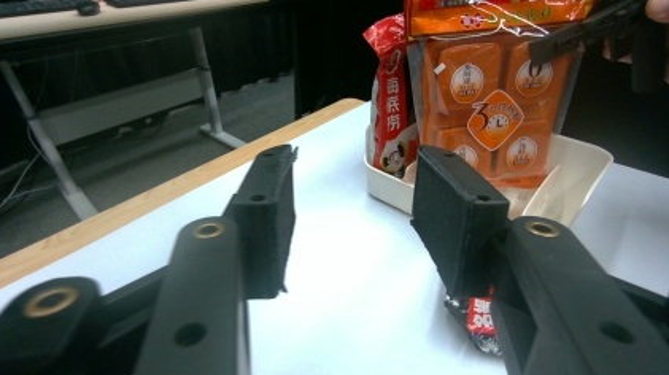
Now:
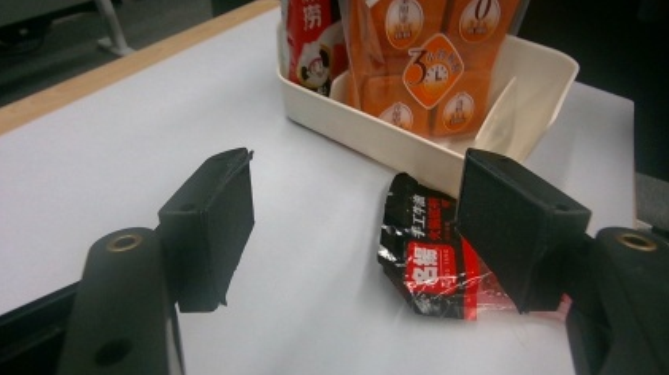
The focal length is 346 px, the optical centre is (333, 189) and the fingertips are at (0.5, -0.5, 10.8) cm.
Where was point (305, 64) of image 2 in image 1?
[387, 155]
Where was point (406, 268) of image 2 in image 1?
[468, 314]
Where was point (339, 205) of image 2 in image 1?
[414, 264]
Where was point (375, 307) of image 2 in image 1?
[443, 342]
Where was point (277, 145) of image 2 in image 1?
[360, 215]
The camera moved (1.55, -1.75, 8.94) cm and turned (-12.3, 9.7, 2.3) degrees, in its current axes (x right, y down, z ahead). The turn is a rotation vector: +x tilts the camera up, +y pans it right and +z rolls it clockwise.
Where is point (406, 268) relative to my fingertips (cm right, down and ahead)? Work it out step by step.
Match in image 1: (468, 314)
Lens distortion: small
Without the rotation = (468, 314) rotated by (12.3, -9.7, -2.3) degrees = (402, 227)
Shift in y = 227 - 268 = -41 px
Pixels from centre = 227 - 189 = 38 px
Depth = (focal length · move down - pixels from centre · move ahead) / shift = (346 · (-1.75) - 38 · 8.94) / (-41) = (-605.5 - 339.72) / (-41) = -945.22 / (-41) = 23.1 cm
Right of the camera = (x - centre x) · depth / focal length = (406 - 333) · 23.1 / 346 = 4.9 cm
Down from the camera = (y - centre y) · depth / focal length = (268 - 189) · 23.1 / 346 = 5.3 cm
Offset = (right, down, depth) - fingertips = (4.9, 5.3, 23.1) - (0.5, -0.5, 10.8) = (4.4, 5.8, 12.3) cm
Between the fingers? no
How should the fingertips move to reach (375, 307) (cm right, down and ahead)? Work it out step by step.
Match in image 1: (443, 342)
Lens distortion: small
Without the rotation = (443, 342) rotated by (12.3, -9.7, -2.3) degrees = (380, 253)
Shift in y = 253 - 307 = -54 px
Pixels from centre = 253 - 189 = 64 px
Depth = (focal length · move down - pixels from centre · move ahead) / shift = (346 · (-1.75) - 64 · 8.94) / (-54) = (-605.5 - 572.16) / (-54) = -1177.66 / (-54) = 21.8 cm
Right of the camera = (x - centre x) · depth / focal length = (375 - 333) · 21.8 / 346 = 2.6 cm
Down from the camera = (y - centre y) · depth / focal length = (307 - 189) · 21.8 / 346 = 7.4 cm
Offset = (right, down, depth) - fingertips = (2.6, 7.4, 21.8) - (0.5, -0.5, 10.8) = (2.1, 7.9, 11.0) cm
Between the fingers? no
